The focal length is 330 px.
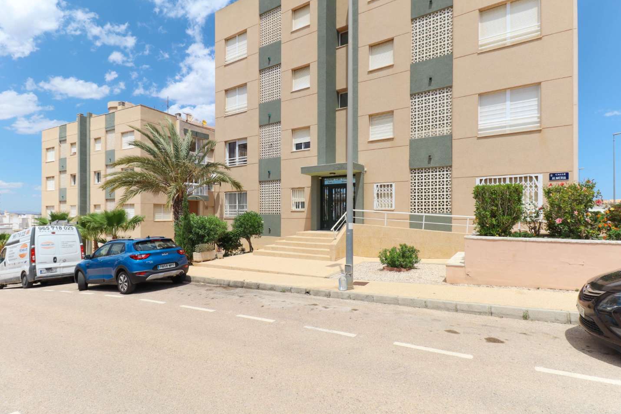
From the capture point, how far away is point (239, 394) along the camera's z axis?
3488 millimetres

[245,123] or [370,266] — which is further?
[245,123]

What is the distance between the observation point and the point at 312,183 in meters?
16.7

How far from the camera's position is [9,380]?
3.97 metres

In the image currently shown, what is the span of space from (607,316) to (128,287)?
396 inches

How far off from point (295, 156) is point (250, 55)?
7325mm

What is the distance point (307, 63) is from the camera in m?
17.1

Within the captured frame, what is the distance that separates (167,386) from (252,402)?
107cm

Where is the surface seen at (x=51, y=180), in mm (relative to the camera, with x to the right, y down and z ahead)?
(-26327, -2705, 32924)

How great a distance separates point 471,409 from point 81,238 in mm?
14345

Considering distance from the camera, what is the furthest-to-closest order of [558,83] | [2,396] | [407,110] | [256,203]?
1. [256,203]
2. [407,110]
3. [558,83]
4. [2,396]

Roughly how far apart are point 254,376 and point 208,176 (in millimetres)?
14501

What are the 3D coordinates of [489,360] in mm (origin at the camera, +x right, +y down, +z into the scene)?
(2312, 1987, 4324)

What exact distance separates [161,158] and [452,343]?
45.4ft

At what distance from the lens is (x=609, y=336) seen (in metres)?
4.14

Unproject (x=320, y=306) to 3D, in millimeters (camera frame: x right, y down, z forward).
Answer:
(214, 2178, 7260)

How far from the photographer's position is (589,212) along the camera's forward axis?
312 inches

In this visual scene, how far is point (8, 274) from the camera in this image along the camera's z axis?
12900 millimetres

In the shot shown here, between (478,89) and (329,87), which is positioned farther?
(329,87)

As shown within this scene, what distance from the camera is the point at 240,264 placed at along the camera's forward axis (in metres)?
12.5

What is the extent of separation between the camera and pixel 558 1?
11.3 m

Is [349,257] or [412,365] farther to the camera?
[349,257]

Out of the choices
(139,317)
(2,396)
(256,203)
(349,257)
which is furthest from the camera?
(256,203)
